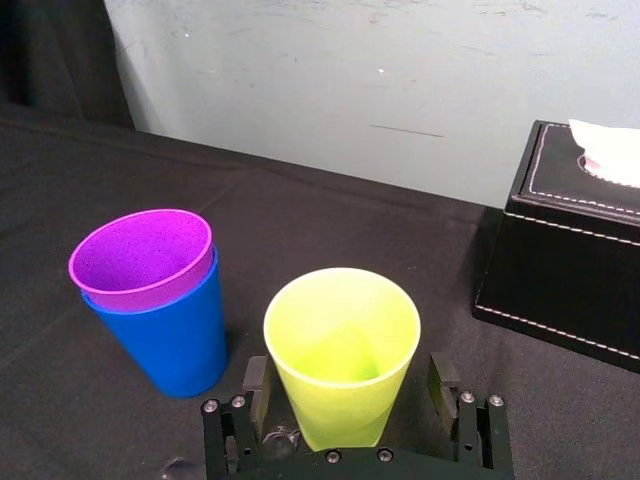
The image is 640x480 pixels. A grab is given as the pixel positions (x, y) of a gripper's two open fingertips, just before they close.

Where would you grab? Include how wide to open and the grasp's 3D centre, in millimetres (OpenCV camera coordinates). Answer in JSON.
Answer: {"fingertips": [[69, 325], [239, 262]], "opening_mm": 86, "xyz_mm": [-83, 23, 201]}

